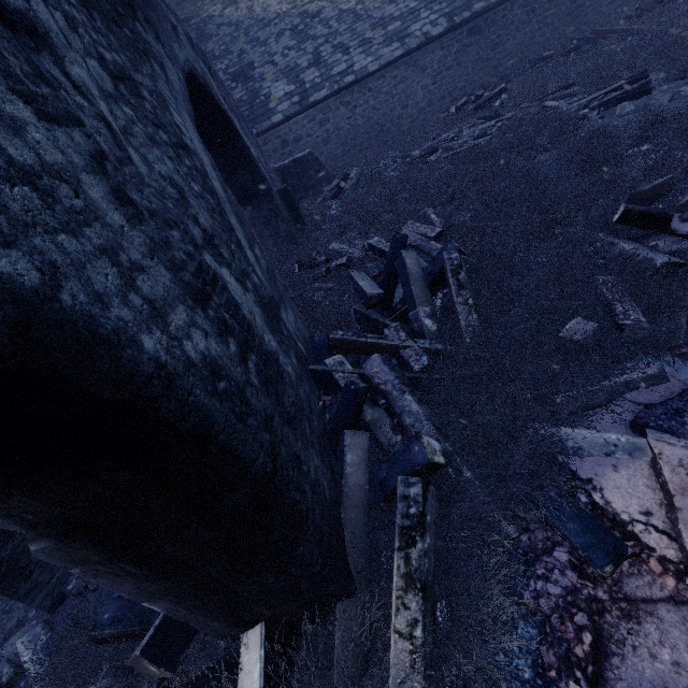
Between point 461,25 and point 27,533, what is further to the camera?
point 461,25

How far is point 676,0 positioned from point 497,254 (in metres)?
15.5

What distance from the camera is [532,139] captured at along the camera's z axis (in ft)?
23.4

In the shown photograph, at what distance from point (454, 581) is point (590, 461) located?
1.14 meters

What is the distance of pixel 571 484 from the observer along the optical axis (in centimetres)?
216

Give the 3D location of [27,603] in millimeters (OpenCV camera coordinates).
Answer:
(-2770, 2271, 3010)

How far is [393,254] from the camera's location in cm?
473

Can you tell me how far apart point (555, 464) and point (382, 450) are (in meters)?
1.20

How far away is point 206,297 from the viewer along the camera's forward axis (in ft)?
5.88

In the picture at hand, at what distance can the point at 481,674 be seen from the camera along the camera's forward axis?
1658 millimetres

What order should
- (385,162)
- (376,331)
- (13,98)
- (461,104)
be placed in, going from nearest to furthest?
(13,98), (376,331), (385,162), (461,104)

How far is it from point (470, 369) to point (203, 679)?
8.68 ft

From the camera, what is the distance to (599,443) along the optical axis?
223cm

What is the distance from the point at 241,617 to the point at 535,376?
2.42m

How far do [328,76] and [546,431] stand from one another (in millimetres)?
15298

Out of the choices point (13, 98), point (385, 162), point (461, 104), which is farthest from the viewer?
point (461, 104)

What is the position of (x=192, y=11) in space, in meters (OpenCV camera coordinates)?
(-6.46, -14.24, 14.72)

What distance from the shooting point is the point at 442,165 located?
8.66 m

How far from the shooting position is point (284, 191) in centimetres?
841

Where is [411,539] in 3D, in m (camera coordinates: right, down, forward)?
(0.37, 1.08, 1.91)

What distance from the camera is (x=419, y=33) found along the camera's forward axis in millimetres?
12836

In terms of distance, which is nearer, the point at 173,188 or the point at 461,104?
the point at 173,188

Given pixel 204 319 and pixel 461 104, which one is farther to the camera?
pixel 461 104
